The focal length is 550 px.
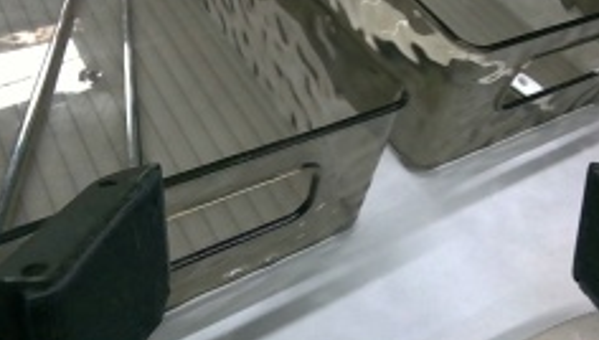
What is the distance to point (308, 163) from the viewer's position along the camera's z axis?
175 millimetres

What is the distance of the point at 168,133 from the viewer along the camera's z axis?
25.6 centimetres

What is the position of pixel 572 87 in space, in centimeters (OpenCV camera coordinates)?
(13.9, -4.2, 27.1)

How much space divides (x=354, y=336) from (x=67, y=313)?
15.5 cm

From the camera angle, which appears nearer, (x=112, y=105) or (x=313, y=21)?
(x=313, y=21)

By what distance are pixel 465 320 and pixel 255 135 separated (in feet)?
0.406

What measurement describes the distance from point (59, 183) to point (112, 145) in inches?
1.11

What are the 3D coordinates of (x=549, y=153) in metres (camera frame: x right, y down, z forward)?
(0.131, -0.009, 0.281)

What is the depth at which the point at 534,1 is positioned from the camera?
0.339 metres

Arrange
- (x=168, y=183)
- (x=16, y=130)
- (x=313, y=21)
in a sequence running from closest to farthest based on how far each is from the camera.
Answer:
(x=168, y=183), (x=313, y=21), (x=16, y=130)

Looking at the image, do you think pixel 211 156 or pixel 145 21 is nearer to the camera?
pixel 211 156

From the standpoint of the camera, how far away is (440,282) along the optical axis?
0.225 meters

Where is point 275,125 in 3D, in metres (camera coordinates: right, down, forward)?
(-0.011, -0.022, 0.267)

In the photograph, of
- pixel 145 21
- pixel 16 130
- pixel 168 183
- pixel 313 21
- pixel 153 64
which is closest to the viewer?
pixel 168 183

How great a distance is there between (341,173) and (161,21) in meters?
0.169

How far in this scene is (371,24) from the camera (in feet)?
0.812

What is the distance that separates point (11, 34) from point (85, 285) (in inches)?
10.33

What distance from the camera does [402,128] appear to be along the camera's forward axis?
0.253m

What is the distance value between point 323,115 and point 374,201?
4.6cm

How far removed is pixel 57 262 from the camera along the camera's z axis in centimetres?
6.8

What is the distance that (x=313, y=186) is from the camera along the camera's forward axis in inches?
7.40

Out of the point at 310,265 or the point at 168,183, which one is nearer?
the point at 168,183

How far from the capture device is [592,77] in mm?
278
